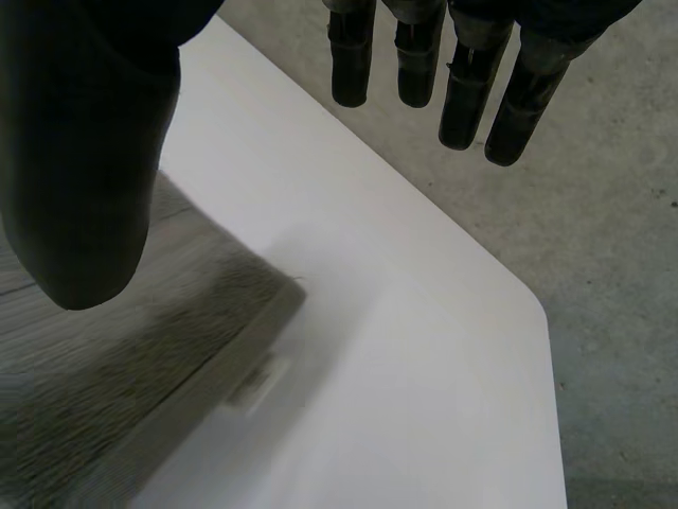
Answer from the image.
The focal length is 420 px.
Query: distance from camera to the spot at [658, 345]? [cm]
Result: It's 60.3 centimeters away.
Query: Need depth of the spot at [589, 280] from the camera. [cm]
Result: 60.2 centimeters, roughly.
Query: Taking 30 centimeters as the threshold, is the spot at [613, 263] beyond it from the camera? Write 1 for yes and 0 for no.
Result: 1
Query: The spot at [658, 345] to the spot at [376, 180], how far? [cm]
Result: Around 47.7 centimeters, point to point.
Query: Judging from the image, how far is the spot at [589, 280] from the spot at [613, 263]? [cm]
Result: Around 4.0 centimeters.
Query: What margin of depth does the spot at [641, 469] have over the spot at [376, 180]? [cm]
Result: My estimate is 12.8 centimeters.
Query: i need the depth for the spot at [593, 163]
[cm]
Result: Roughly 53.8 centimeters.
